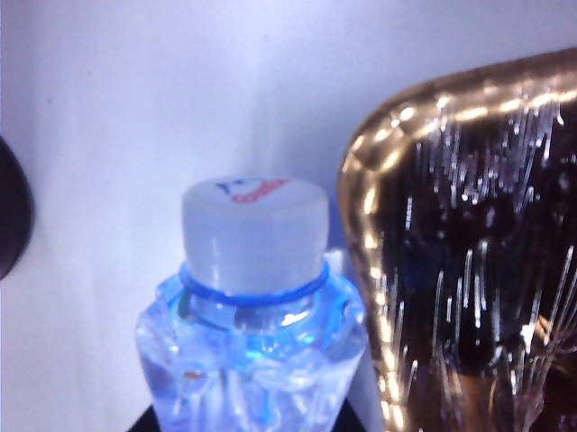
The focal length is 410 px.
The depth at pixel column 250, row 95 is 11.5 cm.
The picture puts pixel column 265, row 36 at a depth of 11.0 cm.
Pixel column 250, row 95 and pixel column 155, row 48 sit about 2.9 cm from each other.
The z-distance from the camera to pixel column 151, row 78 is 11.6 cm.
The distance from the camera to pixel column 155, row 48 is 11.4 cm.
Along the camera's viewing axis, pixel column 144, row 179 is 12.5 cm out.
